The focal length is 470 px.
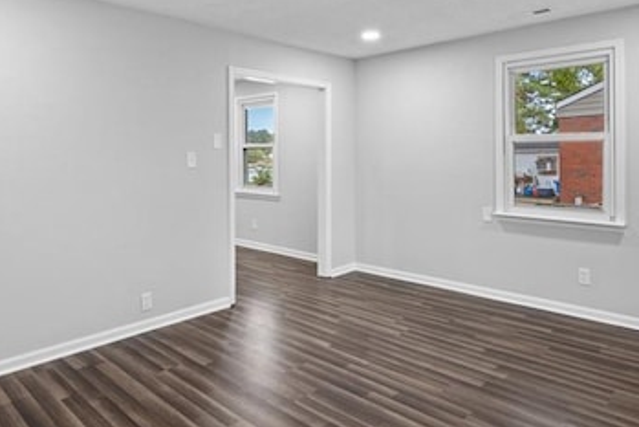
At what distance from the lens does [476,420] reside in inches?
105

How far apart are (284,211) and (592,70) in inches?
150

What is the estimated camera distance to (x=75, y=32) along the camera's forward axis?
3067mm

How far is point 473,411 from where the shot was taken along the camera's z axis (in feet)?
9.01

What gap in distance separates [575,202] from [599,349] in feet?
4.12

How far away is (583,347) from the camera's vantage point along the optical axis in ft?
11.9

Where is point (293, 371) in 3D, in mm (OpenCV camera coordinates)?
(-181, 961, 3164)

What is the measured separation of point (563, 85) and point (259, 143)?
3912 mm

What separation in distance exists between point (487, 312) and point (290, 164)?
303 cm

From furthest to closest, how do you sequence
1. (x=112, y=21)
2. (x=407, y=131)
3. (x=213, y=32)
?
(x=407, y=131)
(x=213, y=32)
(x=112, y=21)

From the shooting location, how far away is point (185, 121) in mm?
3810

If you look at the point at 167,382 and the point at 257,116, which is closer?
the point at 167,382

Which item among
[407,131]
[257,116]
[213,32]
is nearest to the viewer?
[213,32]

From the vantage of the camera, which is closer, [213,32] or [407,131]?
[213,32]

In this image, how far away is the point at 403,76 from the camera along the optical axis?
5.02 meters

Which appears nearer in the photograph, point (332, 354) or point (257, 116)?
point (332, 354)

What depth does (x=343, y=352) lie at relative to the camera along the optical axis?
3.45m

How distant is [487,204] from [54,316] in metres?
3.73

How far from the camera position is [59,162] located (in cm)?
310

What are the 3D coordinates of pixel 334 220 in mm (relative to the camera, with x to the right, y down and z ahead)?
(139, 37, 5407)

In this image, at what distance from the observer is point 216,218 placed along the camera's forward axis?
4170mm

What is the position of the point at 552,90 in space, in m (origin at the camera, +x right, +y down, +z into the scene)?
(2.04, -1.12, 4.23)

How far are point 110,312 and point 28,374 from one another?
639 mm
